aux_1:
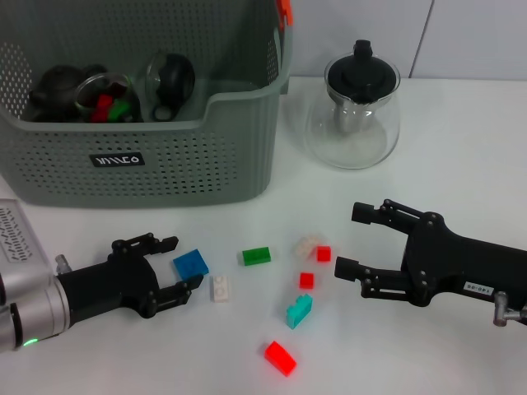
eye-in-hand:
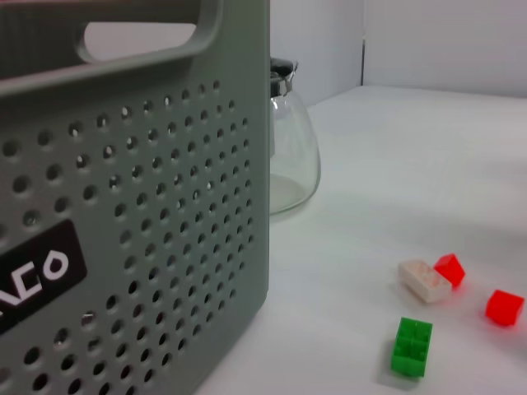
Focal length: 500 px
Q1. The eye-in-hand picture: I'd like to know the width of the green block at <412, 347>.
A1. 16 mm

